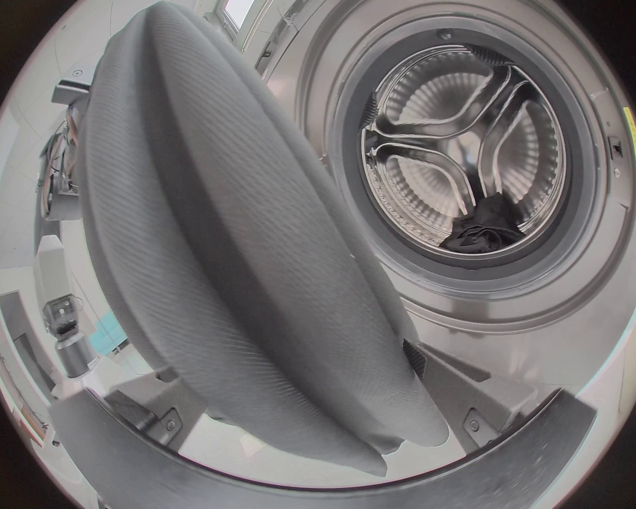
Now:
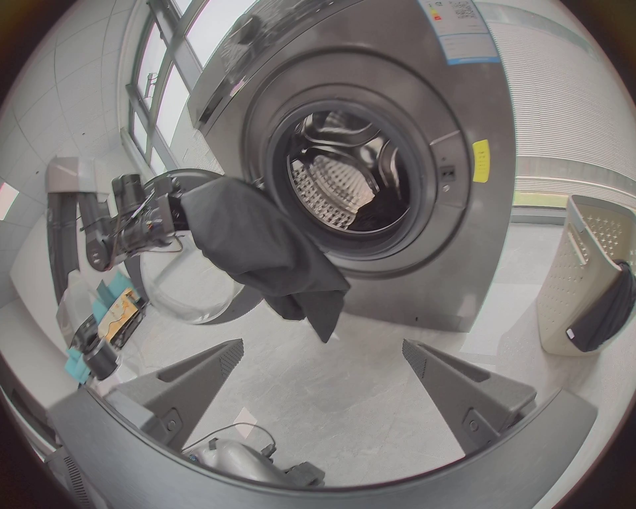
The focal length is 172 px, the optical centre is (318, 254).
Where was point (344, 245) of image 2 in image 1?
[443, 272]
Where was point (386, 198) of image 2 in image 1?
[493, 209]
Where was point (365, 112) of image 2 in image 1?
moved
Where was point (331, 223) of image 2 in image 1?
[418, 238]
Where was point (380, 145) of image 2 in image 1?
[478, 138]
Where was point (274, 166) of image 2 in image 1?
[345, 132]
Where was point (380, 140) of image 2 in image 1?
[477, 131]
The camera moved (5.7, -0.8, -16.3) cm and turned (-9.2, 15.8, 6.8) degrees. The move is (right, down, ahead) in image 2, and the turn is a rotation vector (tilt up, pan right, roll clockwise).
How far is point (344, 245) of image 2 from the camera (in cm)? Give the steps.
Match in image 1: (443, 272)
Lens distortion: too large to triangulate
Depth: about 42.4 cm
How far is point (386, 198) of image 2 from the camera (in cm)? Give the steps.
Match in image 1: (493, 209)
Lens distortion: too large to triangulate
Depth: about 47.6 cm
